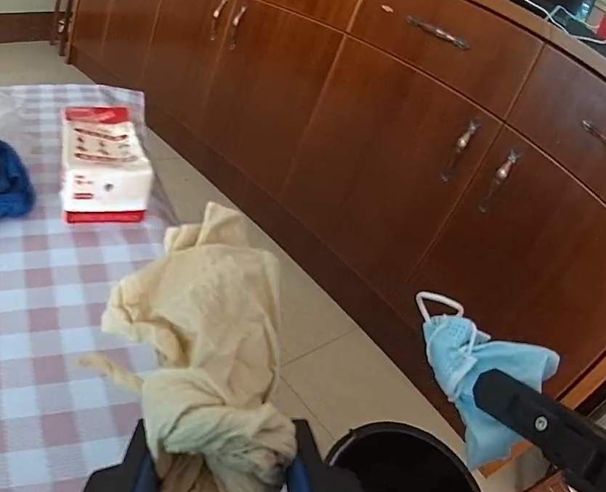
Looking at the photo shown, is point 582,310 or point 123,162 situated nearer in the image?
point 123,162

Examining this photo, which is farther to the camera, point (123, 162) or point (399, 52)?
point (399, 52)

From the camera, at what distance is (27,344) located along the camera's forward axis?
16.2 cm

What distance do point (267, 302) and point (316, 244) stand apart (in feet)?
3.076

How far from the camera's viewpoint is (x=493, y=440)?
6.41 inches

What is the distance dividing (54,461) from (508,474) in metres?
1.006

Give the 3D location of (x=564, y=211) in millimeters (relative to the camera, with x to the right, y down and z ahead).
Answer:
(452, -76, 668)

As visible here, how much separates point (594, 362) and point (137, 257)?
769mm

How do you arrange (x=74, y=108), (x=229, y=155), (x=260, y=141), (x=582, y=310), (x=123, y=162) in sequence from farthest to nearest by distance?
(x=229, y=155) → (x=260, y=141) → (x=582, y=310) → (x=74, y=108) → (x=123, y=162)

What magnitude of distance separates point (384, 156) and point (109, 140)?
27.63 inches

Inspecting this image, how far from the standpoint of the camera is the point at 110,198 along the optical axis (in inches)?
9.25

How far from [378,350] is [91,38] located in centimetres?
173.4

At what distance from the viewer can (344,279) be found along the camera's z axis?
1028 millimetres

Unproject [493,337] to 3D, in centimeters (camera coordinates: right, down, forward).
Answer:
(37.4, 16.1, 79.4)

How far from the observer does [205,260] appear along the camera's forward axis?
0.413ft

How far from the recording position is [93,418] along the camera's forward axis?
14.9 centimetres

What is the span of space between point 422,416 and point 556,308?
0.372 m

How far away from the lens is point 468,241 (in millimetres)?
803

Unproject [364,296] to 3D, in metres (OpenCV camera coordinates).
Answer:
(0.140, 0.111, 0.998)

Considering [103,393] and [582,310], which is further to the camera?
[582,310]

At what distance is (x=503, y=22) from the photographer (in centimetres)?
66.7

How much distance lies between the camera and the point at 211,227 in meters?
0.135

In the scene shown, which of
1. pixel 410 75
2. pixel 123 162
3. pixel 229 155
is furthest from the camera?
pixel 229 155
